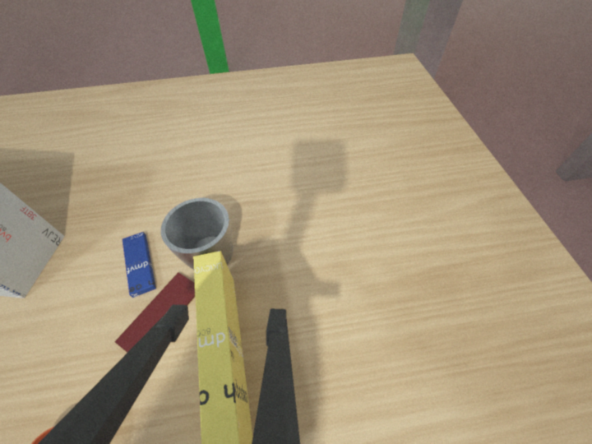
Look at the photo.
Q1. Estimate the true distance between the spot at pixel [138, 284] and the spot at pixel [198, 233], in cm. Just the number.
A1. 7.8

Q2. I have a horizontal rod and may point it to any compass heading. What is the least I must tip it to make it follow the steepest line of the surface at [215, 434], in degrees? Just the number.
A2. 0

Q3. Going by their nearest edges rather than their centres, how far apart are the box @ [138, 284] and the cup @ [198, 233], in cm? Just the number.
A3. 3.5

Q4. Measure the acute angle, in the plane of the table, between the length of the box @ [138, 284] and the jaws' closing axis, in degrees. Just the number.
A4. 64

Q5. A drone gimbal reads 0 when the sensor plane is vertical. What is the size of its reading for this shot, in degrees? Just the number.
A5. 55

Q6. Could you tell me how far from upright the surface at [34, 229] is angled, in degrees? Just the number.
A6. 0

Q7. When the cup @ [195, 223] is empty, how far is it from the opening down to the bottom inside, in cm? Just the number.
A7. 5.6

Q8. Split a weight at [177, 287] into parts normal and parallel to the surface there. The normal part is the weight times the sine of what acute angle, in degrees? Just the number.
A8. 90

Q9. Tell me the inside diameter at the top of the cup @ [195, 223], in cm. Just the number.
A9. 5.6

